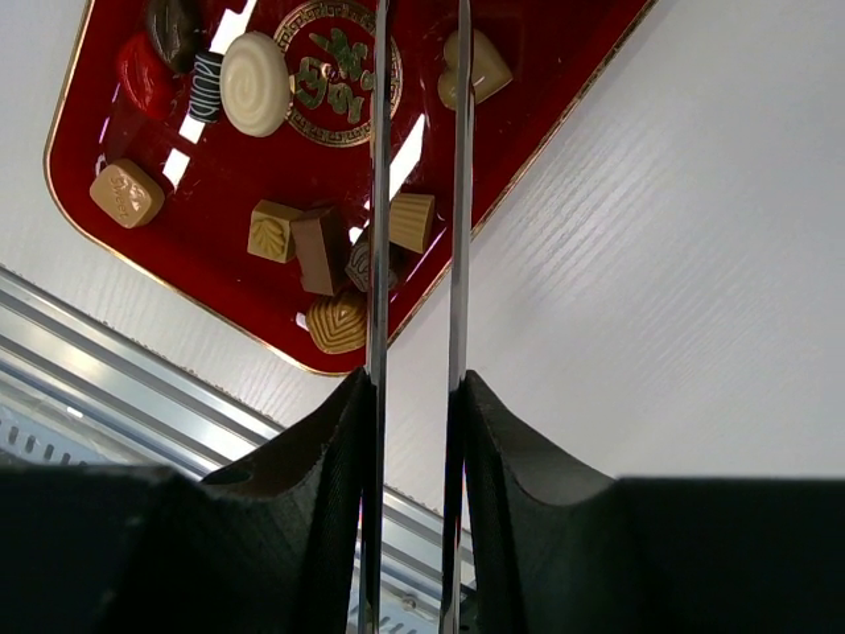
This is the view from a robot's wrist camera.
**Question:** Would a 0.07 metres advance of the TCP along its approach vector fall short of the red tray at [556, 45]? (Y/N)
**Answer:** Y.

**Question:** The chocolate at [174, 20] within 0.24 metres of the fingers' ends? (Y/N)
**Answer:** Y.

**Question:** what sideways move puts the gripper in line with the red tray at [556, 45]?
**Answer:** Right by 0.052 metres.

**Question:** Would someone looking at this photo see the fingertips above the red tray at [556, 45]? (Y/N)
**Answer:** N.

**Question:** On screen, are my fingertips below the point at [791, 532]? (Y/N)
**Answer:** N.

